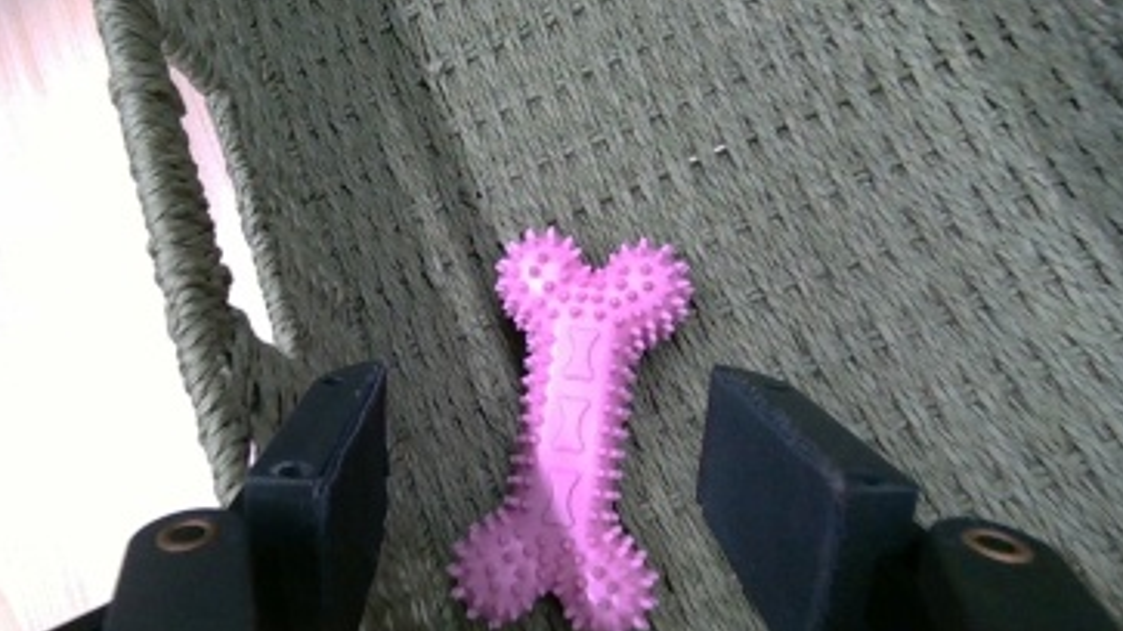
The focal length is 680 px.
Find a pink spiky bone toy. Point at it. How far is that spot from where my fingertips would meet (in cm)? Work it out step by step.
Where the fingertips would meet: pixel (531, 400), depth ≈ 11.2 cm
Pink spiky bone toy: pixel (549, 542), depth ≈ 18.4 cm
Ahead = object depth - fingertip depth = 18.4 - 11.2 = 7.2 cm
Right of the fingertips ≈ 1.0 cm
Down from the fingertips ≈ 4.3 cm
Straight-line distance = √(ahead² + right² + down²) = √(7.2² + 1.0² + 4.3²) = 8.4 cm
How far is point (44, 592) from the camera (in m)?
0.242
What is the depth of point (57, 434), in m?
0.254
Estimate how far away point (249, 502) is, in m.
0.069
